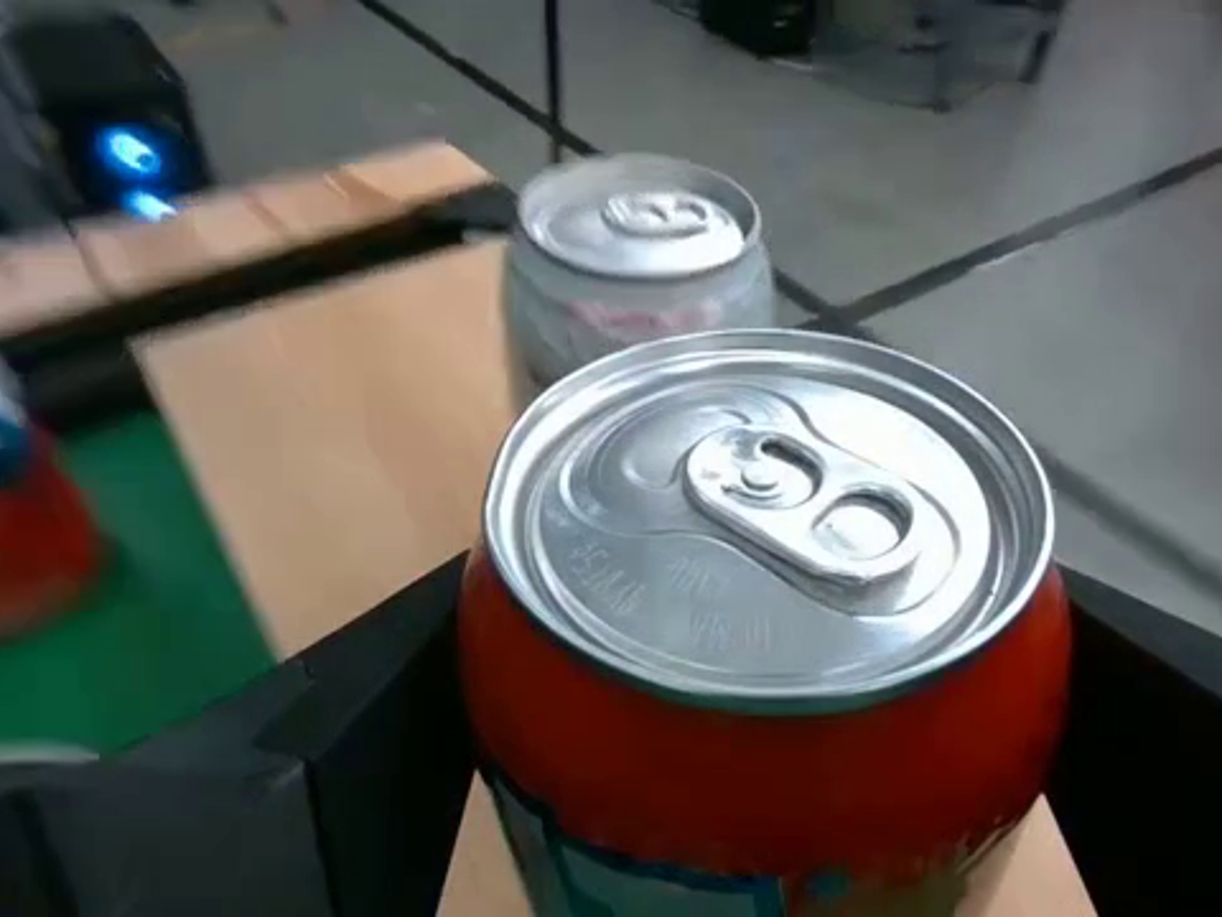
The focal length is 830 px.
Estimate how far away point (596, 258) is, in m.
0.163
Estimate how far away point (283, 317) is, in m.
0.332
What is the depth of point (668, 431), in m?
0.086
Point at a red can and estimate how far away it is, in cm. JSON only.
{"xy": [765, 612], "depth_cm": 6.9}
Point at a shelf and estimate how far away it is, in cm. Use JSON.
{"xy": [360, 485], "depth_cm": 27.1}
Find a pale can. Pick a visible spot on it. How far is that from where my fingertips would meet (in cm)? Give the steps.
Where the fingertips would meet: pixel (767, 594), depth ≈ 10.9 cm
Pale can: pixel (635, 255), depth ≈ 16.4 cm
Ahead = object depth - fingertip depth = 16.4 - 10.9 = 5.5 cm
Right of the fingertips ≈ -2.1 cm
Down from the fingertips ≈ -5.7 cm
Distance = √(ahead² + right² + down²) = √(5.5² + (-2.1)² + (-5.7)²) = 8.2 cm
